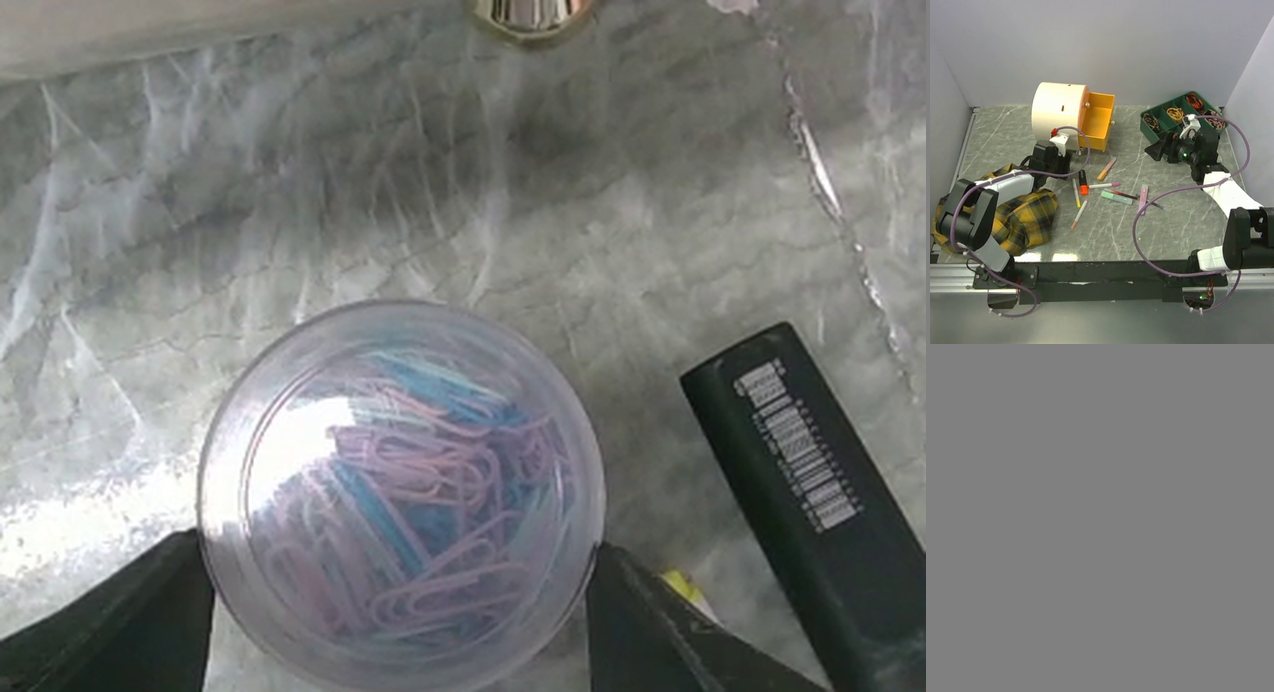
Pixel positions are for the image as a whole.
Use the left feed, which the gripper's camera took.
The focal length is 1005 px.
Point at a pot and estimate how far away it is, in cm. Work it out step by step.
Pixel: (400, 496)
Opposite edges: (198, 500), (604, 500)
Size in pixels = 604 - 198 = 406 px
Real size: about 6.0 cm
Distance = focal length * real size / size in pixels = 1005 * 6.0 / 406 = 14.9 cm
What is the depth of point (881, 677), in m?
0.182
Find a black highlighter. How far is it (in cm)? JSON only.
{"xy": [832, 529], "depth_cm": 18.4}
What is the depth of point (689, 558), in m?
0.198
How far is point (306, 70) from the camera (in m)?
0.199
